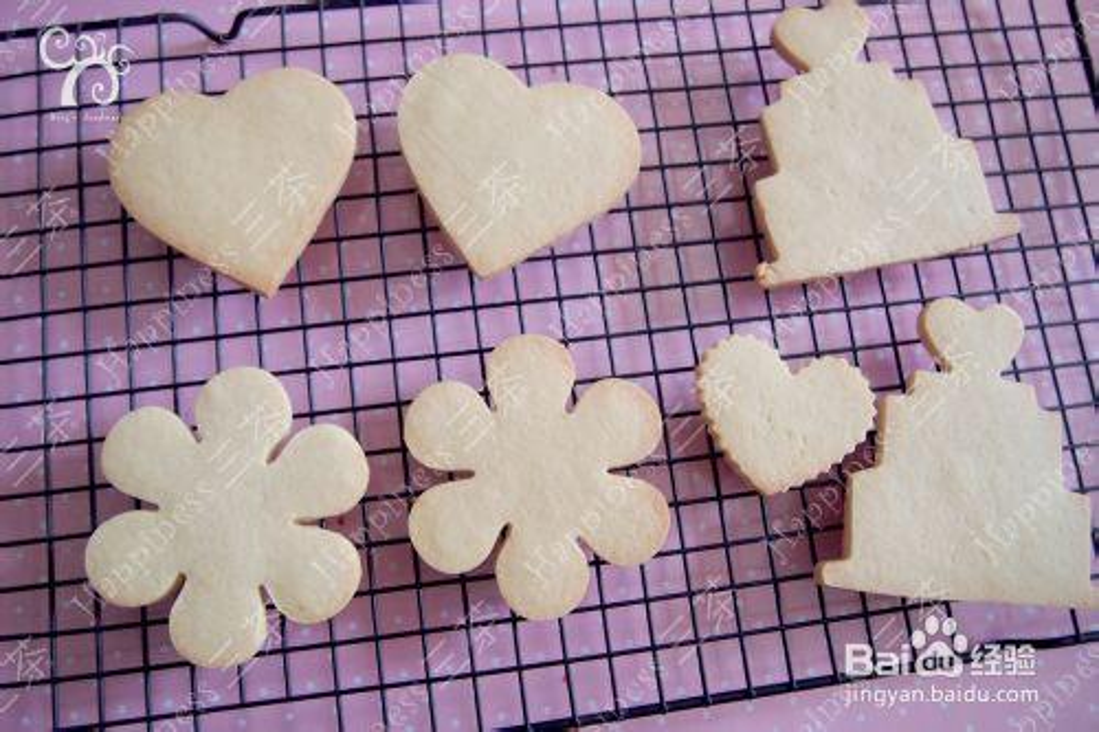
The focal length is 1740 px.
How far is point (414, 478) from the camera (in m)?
0.466
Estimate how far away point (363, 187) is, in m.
0.485
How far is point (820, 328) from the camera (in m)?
0.489
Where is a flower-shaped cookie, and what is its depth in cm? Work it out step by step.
Location: (229, 517)
Edge pixels: (172, 640), (289, 401)
Size in pixels = √((289 - 172)² + (640 - 401)²) = 266 px
Physical size ≈ 6.8 cm
Depth = focal length × physical size / size in pixels = 1740 × 6.8 / 266 = 44.5 cm
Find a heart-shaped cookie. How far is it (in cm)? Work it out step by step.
Location: (236, 170)
Edge pixels: (119, 196), (354, 143)
Size in pixels = √((354 - 119)² + (196 - 143)²) = 241 px
Physical size ≈ 6.4 cm
Depth = focal length × physical size / size in pixels = 1740 × 6.4 / 241 = 46.2 cm
